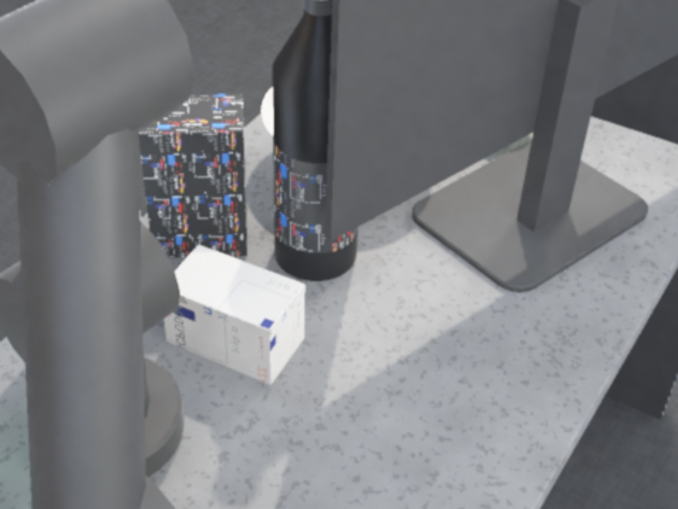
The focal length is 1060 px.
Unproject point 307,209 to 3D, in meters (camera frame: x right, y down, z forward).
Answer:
(-0.031, -0.044, 1.043)

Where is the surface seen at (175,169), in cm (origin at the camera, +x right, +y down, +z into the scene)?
(-16.2, -8.4, 104.6)

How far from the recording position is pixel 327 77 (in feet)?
3.109

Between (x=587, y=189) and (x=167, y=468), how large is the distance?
0.577 metres

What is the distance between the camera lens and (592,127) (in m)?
1.321

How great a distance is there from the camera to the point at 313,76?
947mm

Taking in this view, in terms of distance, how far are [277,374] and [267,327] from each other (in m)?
0.076

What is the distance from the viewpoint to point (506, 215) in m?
1.180

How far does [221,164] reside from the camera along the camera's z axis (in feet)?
3.431

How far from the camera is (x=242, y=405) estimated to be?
3.229ft

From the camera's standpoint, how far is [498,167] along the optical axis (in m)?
1.242

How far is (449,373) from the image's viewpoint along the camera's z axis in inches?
40.30

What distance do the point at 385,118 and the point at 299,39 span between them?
0.109m
